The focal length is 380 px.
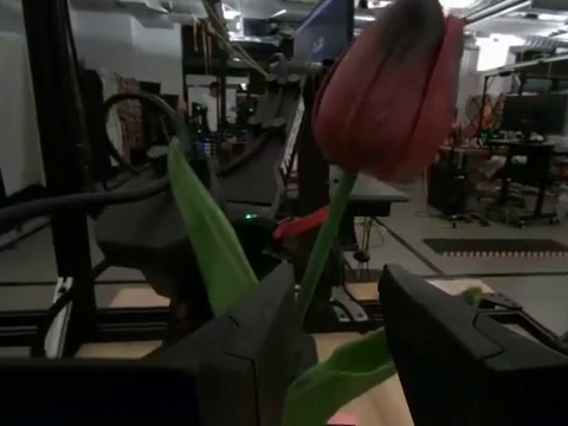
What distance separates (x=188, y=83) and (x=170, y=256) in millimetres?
5245

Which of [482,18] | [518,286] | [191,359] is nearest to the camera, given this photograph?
[191,359]

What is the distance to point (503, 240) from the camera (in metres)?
3.503

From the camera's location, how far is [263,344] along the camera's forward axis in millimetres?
67

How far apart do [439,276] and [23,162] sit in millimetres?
3372

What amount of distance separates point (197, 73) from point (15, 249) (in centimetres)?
302.9

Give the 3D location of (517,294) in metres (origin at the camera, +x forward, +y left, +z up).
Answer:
(2.493, -1.571, -0.545)

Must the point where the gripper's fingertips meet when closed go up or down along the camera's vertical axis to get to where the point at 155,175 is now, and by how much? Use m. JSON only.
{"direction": "up", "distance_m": 0.040}

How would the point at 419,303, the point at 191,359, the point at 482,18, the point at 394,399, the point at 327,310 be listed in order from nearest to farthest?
1. the point at 191,359
2. the point at 419,303
3. the point at 394,399
4. the point at 327,310
5. the point at 482,18

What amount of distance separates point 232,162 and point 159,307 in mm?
426

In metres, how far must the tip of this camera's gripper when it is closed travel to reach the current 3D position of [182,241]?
0.108

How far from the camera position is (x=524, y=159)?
4.167 metres

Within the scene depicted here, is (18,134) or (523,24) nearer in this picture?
(18,134)

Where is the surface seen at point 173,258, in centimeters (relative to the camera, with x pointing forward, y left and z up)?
(19.5, 5.5, -2.3)

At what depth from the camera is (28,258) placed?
9.620ft

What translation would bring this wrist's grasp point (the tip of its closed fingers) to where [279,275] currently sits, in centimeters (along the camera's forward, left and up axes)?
(-1.2, 1.8, 0.3)

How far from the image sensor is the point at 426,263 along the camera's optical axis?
300.4 centimetres

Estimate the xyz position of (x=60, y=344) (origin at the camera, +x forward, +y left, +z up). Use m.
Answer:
(0.519, 0.293, -0.174)

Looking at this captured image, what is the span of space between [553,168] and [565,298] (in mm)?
2301

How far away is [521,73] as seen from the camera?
4676mm

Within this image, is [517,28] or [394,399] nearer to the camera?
[394,399]

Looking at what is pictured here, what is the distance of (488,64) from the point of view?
480.1 cm

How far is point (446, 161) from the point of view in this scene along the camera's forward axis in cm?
464.8

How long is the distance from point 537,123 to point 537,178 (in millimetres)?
590

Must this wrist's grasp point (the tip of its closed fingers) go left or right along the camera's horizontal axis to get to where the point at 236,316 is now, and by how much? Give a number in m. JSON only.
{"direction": "left", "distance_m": 0.026}

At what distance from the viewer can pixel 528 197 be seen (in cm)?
430.3

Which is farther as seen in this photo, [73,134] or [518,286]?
[518,286]
